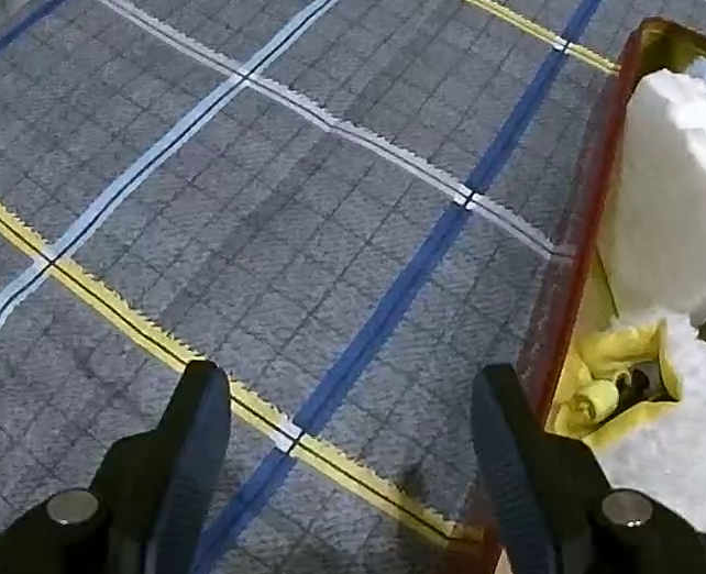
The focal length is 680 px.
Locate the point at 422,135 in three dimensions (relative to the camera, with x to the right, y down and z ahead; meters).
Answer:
(0.027, -0.058, 0.257)

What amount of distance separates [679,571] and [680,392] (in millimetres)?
104

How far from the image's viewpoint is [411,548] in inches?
7.40

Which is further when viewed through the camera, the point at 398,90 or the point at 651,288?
the point at 398,90

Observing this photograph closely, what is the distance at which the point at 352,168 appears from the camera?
0.246 meters

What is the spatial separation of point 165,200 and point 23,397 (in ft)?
0.280

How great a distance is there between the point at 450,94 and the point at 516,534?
0.213 meters

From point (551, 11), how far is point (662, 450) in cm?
22.7

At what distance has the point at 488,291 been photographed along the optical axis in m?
0.229

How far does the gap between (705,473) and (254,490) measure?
129mm

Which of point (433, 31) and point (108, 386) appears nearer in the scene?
point (108, 386)

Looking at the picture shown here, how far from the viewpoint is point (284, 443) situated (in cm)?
19.9

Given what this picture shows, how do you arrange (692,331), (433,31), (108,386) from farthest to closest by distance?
(433,31)
(108,386)
(692,331)

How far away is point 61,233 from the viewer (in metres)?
0.221

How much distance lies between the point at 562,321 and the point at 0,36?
0.260m

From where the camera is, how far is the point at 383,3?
291 millimetres

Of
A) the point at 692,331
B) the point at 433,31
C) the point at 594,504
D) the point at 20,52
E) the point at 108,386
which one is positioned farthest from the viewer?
the point at 433,31

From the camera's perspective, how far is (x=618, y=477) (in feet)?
0.532

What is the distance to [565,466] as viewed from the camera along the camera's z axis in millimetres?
90

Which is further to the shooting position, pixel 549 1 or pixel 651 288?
pixel 549 1

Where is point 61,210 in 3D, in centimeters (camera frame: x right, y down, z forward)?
(-10.4, -2.5, 22.5)

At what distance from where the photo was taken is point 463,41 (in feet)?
0.933

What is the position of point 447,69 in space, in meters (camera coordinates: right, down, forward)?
(0.041, -0.092, 0.276)
